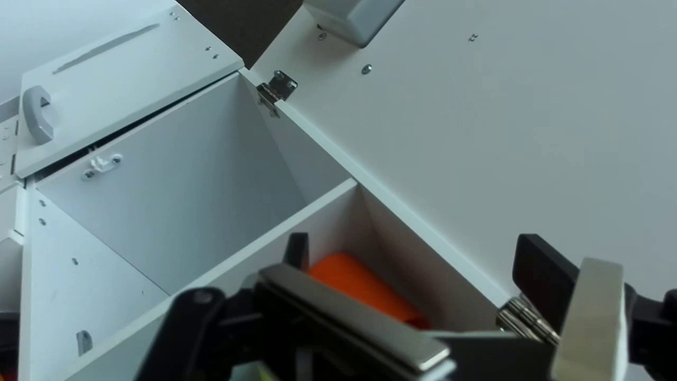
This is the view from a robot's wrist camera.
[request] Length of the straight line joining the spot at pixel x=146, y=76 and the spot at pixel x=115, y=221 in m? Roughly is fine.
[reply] That's roughly 0.17 meters.
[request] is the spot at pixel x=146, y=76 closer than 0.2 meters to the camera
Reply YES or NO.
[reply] NO.
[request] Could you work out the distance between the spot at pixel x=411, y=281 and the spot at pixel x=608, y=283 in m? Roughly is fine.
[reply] Roughly 0.20 meters in a straight line.
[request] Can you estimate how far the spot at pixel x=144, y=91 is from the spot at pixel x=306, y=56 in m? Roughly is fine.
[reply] Around 0.19 meters.
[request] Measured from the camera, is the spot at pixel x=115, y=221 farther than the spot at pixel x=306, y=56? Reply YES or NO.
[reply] YES.
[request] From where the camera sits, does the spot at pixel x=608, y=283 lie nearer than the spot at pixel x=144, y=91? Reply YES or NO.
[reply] YES.
